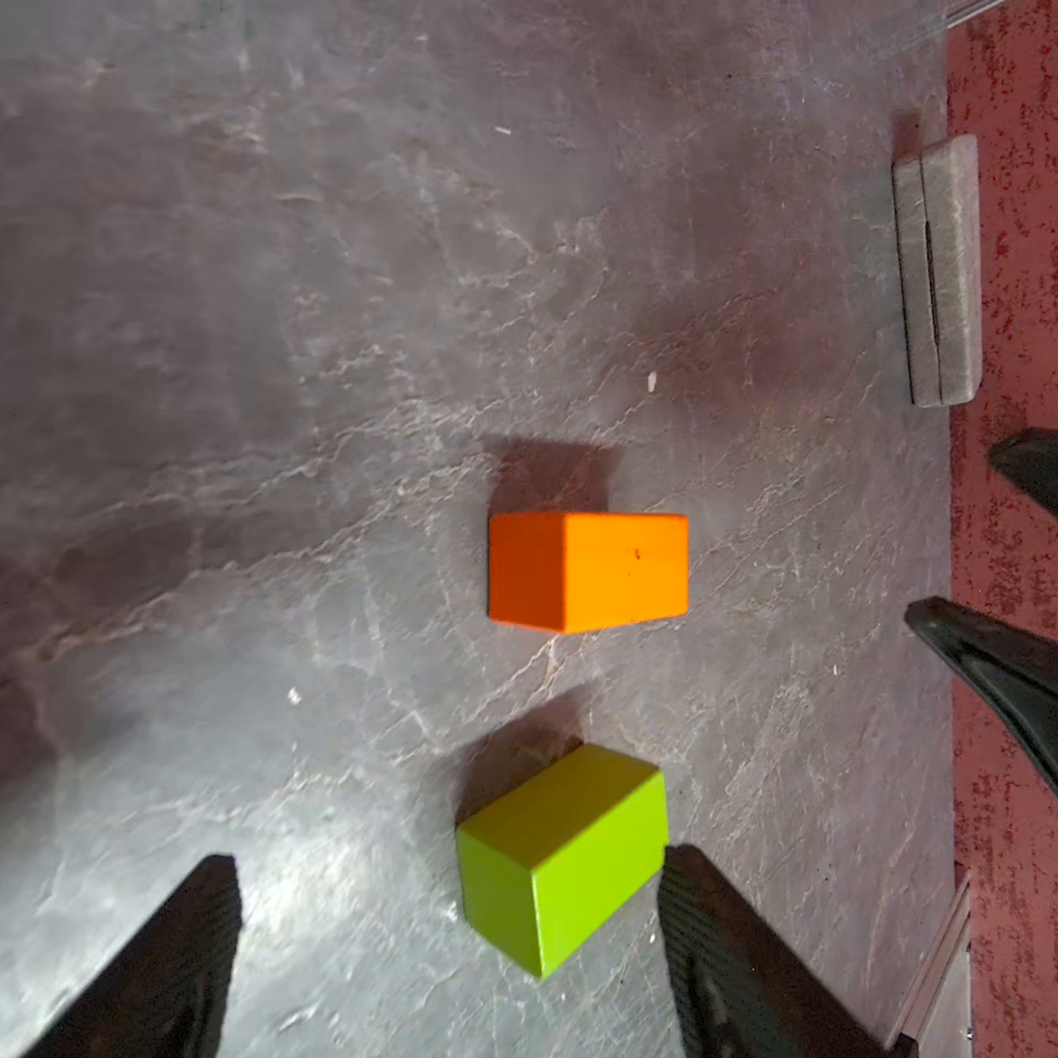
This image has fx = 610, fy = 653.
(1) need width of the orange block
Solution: 30 millimetres
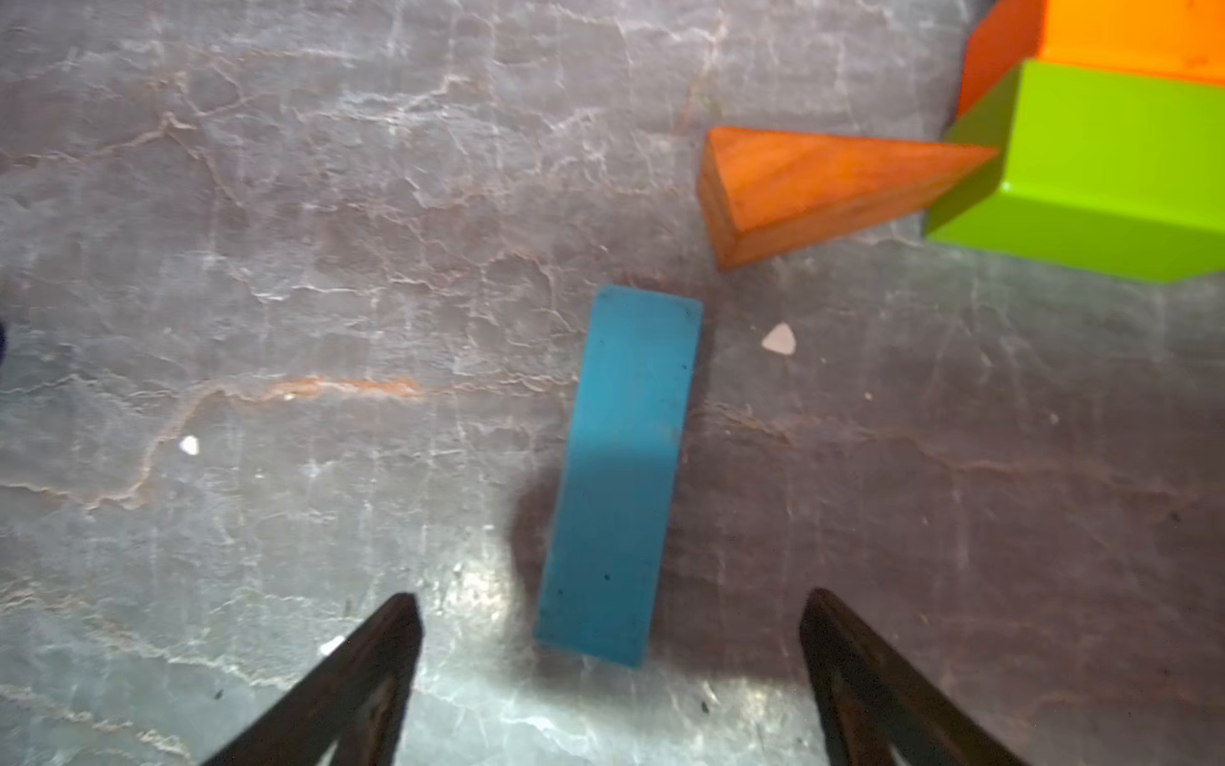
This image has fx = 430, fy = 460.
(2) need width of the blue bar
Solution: 29 millimetres
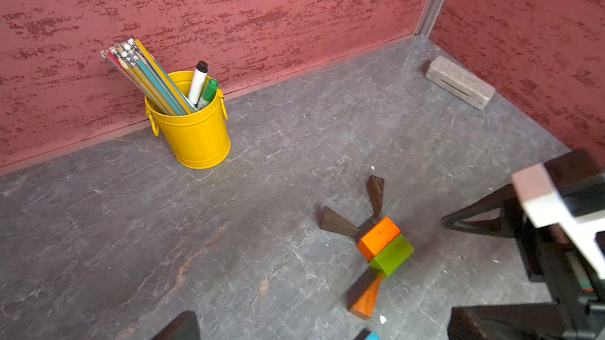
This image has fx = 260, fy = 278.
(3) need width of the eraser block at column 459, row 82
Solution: 69 millimetres
